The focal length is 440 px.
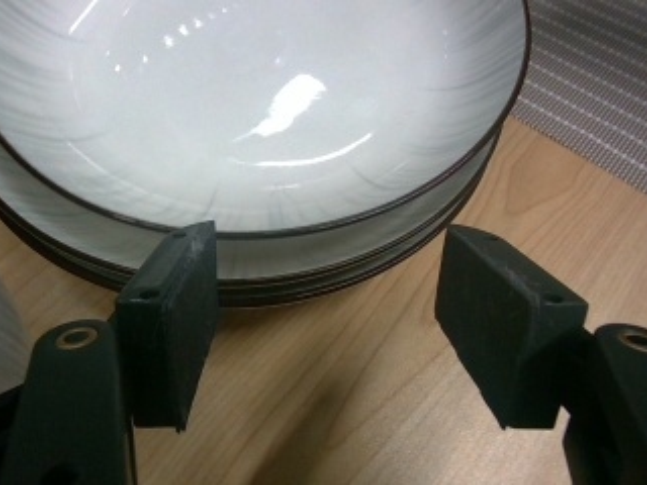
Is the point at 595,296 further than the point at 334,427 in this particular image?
Yes

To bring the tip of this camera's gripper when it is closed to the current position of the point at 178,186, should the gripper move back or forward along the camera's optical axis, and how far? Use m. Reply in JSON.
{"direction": "forward", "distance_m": 0.036}

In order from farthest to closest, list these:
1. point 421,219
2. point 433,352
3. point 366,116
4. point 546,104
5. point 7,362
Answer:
1. point 546,104
2. point 366,116
3. point 433,352
4. point 421,219
5. point 7,362

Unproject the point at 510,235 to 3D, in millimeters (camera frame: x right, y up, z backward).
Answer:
(68, 3, -167)

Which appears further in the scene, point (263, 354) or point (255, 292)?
point (263, 354)

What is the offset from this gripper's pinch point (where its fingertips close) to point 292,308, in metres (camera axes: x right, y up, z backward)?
(-0.011, -0.014, -0.030)

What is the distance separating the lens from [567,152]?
0.191 m

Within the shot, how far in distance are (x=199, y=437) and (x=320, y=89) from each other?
0.439ft

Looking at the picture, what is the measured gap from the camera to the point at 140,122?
163 mm

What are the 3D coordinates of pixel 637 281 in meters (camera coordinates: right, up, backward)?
(0.110, -0.014, -0.163)

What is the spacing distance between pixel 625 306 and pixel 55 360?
17.2 centimetres

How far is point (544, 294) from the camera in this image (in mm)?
72

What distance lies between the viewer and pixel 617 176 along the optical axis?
0.187 meters

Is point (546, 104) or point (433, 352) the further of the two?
point (546, 104)

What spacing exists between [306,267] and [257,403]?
0.156 ft

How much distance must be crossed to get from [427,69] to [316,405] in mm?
128

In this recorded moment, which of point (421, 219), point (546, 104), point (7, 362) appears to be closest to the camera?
point (7, 362)

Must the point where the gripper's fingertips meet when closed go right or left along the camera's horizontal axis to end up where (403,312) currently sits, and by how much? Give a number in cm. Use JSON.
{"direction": "right", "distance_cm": 2.5}

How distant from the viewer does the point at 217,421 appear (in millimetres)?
125

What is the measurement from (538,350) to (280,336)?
8.3 centimetres

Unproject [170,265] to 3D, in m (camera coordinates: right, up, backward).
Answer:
(-0.027, -0.004, -0.076)

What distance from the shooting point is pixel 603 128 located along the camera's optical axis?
0.200m

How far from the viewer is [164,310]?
67 mm

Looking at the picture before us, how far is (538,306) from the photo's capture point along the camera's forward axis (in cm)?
7.1

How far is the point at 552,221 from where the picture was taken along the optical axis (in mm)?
173

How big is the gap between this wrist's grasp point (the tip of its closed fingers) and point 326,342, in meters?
0.035

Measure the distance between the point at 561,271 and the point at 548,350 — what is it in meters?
0.101
